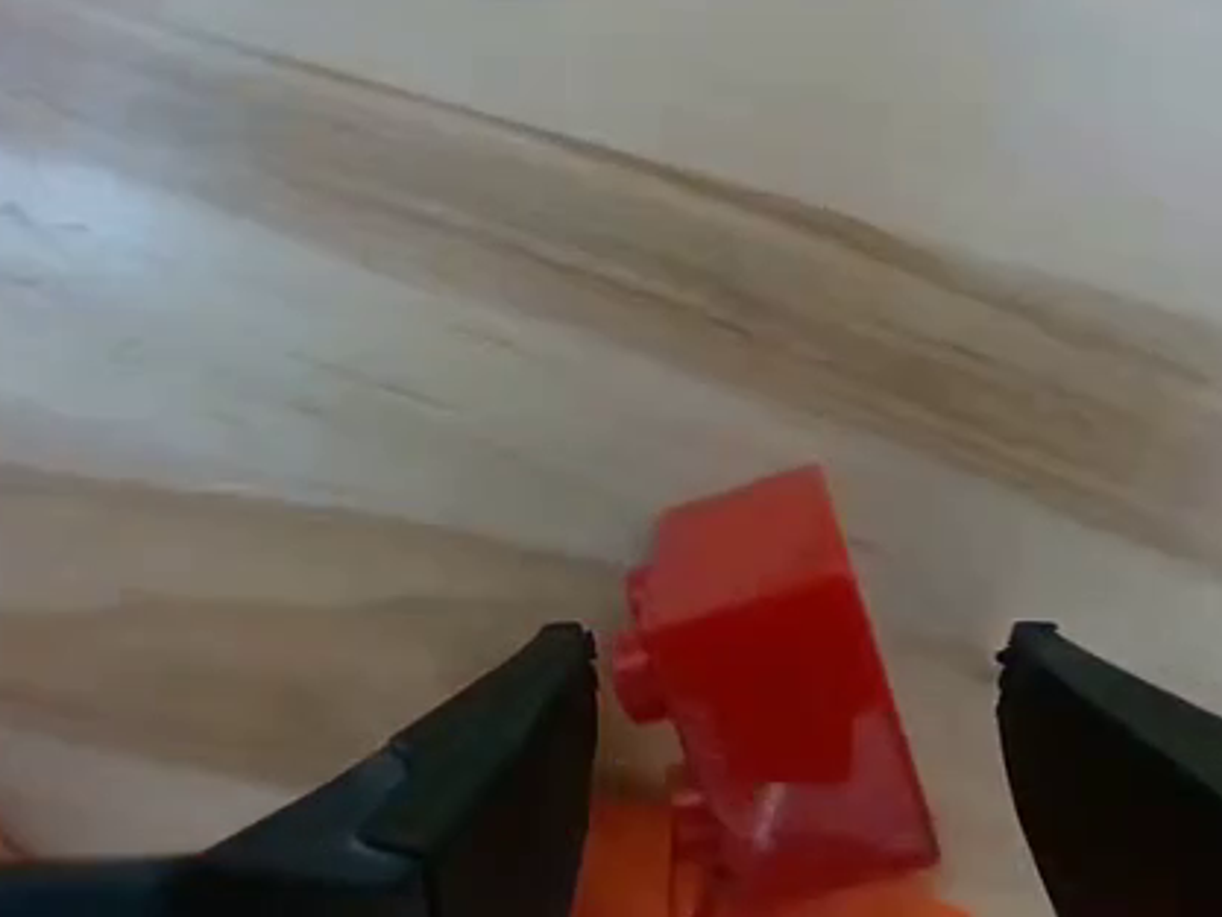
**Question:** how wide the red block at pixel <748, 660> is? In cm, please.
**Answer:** It's about 2.1 cm across.

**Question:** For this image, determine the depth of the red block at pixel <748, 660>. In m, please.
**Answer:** I'd say 0.091 m.

